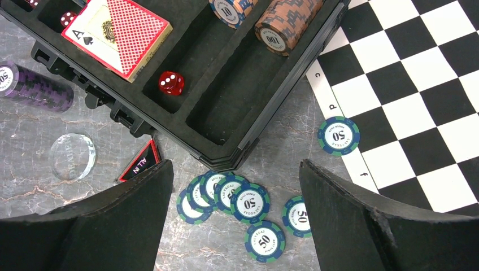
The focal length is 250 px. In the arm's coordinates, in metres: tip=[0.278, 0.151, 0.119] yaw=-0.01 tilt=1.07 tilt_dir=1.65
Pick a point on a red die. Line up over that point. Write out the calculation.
Red die: pixel (171, 81)
Spot straight below the gripper: (254, 170)
Offset right in the image ~ -0.068 m
Offset up in the image ~ 0.078 m
Image right, in the arm's axes = (cos(yaw), sin(yaw)) = (cos(-0.01), sin(-0.01)) = (1.000, -0.010)
Image up, in the arm's axes = (-sin(yaw), cos(yaw)) = (0.010, 1.000)
Move = offset right * image right + offset up * image up = -0.068 * (1.000, -0.010) + 0.078 * (0.010, 1.000) = (-0.067, 0.079) m
Goal = tip + move = (0.278, 0.151) + (-0.067, 0.079) = (0.211, 0.230) m
Distance to move = sqrt((-0.067)**2 + 0.079**2) = 0.104 m
Lined up to begin with (within 0.02 m)? 0.104 >= 0.02, so no
